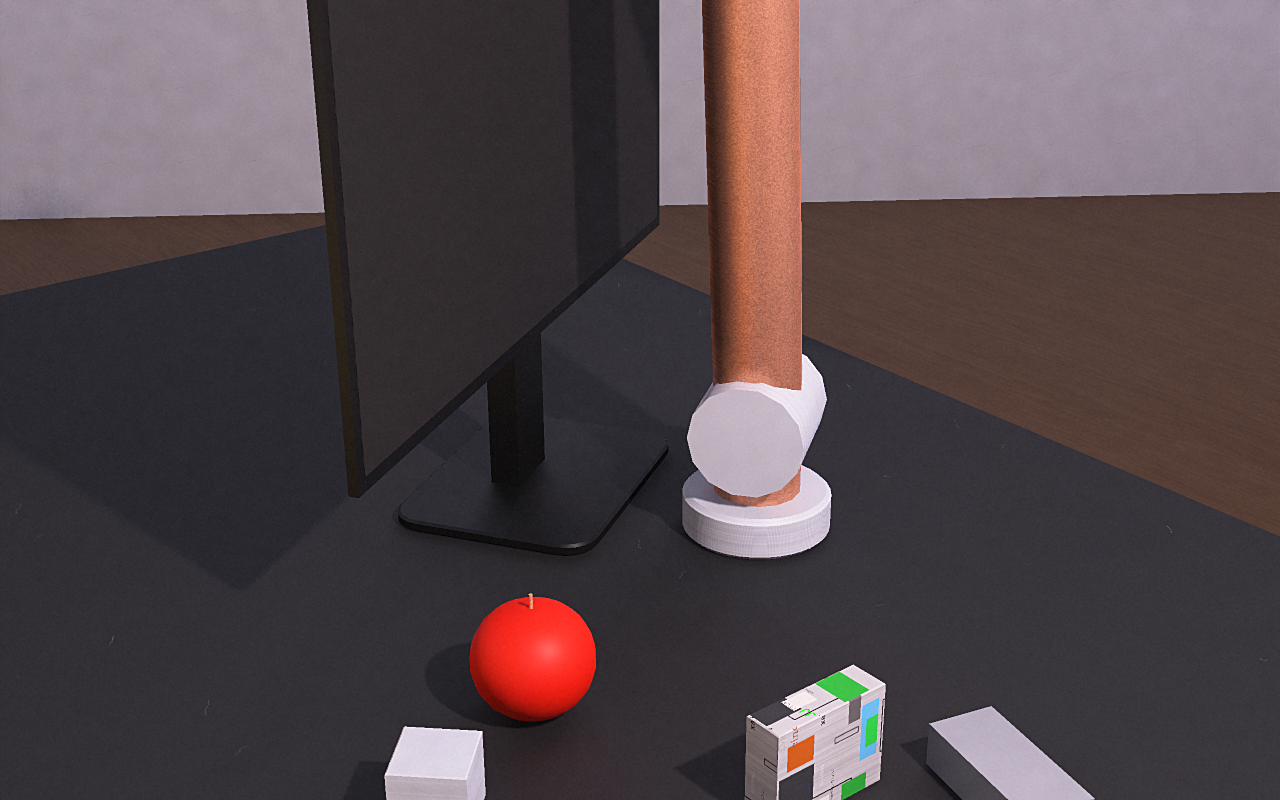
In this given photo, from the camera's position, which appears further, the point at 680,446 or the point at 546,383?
the point at 546,383

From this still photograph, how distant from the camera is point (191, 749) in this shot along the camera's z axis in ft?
3.520

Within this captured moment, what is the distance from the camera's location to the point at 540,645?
41.76 inches

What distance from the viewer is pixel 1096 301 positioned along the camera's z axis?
3.572 metres

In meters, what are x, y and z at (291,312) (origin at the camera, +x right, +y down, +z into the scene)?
(-0.369, -0.093, 1.786)

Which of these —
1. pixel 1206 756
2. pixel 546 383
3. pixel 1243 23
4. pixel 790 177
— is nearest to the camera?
pixel 1206 756

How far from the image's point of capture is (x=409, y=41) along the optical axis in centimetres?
107.9

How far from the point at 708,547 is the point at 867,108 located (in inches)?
118.11

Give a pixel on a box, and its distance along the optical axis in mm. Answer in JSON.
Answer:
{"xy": [817, 740], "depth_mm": 985}

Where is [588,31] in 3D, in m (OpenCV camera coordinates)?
(-0.042, -0.300, 1.373)

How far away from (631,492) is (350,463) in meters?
0.344

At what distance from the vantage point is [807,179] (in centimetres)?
420.5

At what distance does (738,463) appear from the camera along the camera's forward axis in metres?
1.270

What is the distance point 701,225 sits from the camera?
4.061 meters

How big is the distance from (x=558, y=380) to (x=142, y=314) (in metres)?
0.484

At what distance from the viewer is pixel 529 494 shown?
137.4 centimetres

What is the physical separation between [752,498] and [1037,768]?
0.360m

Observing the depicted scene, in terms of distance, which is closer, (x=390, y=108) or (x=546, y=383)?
(x=390, y=108)
